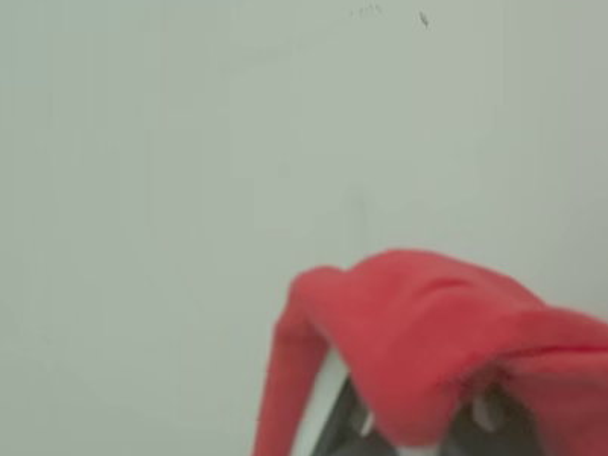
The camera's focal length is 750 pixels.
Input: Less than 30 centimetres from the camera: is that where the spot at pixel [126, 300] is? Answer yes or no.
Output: No.
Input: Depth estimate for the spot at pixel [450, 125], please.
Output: Roughly 52.8 centimetres.
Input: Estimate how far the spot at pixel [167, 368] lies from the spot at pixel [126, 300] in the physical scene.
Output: Roughly 6.0 centimetres.
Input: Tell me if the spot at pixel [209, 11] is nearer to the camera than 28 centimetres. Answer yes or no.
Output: No.
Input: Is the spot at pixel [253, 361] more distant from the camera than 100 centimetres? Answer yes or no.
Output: No.
